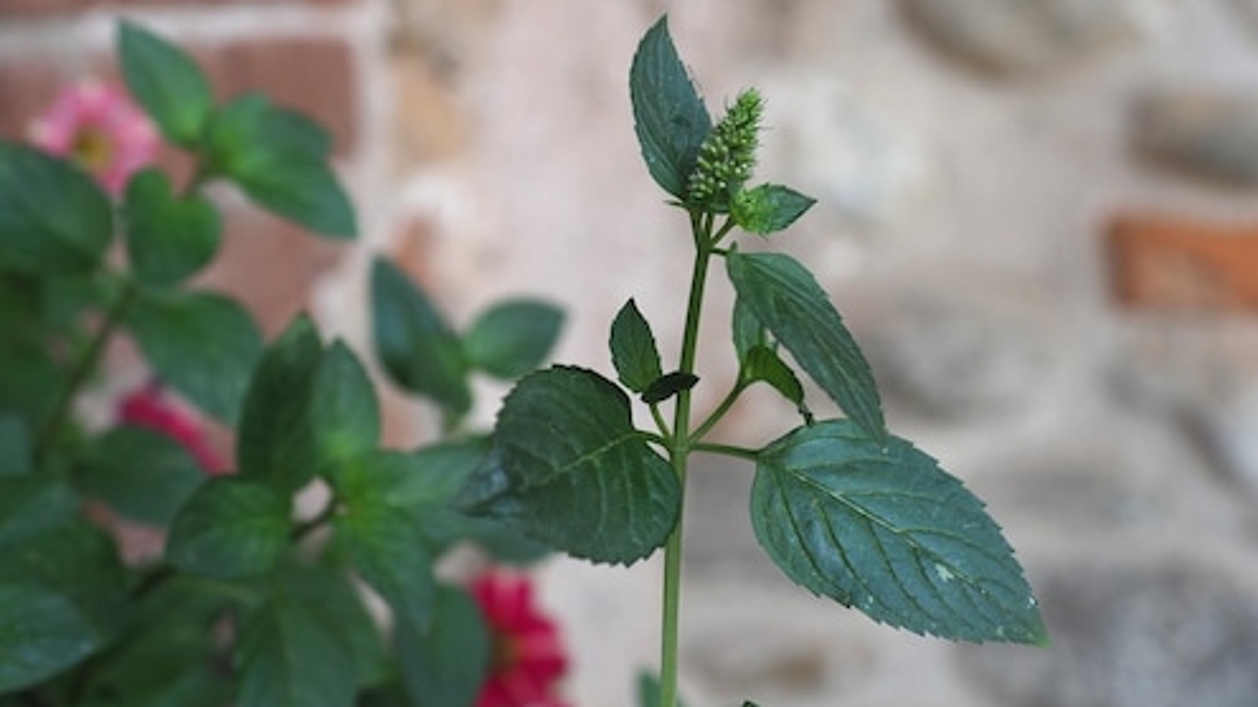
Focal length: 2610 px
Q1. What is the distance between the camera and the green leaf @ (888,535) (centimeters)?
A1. approx. 42.9 centimeters

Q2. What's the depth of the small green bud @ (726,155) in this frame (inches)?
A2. approx. 16.5 inches

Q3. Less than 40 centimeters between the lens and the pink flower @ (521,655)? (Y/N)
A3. N

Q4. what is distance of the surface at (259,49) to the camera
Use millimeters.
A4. approx. 857 millimeters

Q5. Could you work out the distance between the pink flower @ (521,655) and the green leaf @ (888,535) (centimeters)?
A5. approx. 25.4 centimeters

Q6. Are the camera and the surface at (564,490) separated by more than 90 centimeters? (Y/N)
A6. N

